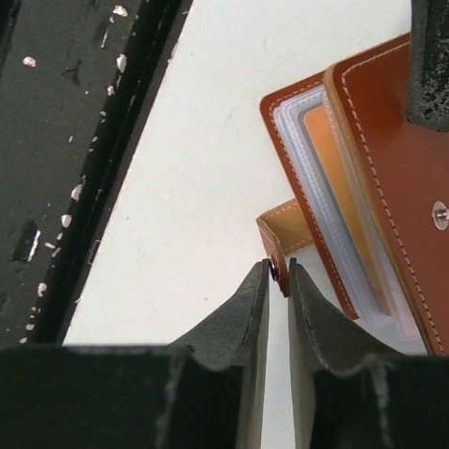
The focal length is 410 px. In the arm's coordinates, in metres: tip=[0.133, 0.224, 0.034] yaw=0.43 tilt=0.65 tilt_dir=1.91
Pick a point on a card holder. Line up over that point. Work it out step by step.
Card holder: pixel (398, 203)
Where the gripper would land: (275, 257)
Error right in the image ≈ 0.030 m
Error up in the image ≈ 0.032 m
Image right, in the arm's axes = (cos(yaw), sin(yaw)) = (cos(0.43), sin(0.43)) = (0.909, 0.417)
Image up, in the arm's axes = (-sin(yaw), cos(yaw)) = (-0.417, 0.909)
Move = error right × image right + error up × image up = 0.030 × (0.909, 0.417) + 0.032 × (-0.417, 0.909) = (0.014, 0.042) m
New position = tip + move = (0.133, 0.224) + (0.014, 0.042) = (0.147, 0.266) m
Length of the move = √(0.014² + 0.042²) = 0.044 m
Lined up before the move (within 0.02 m)? 0.044 ≥ 0.02, so no
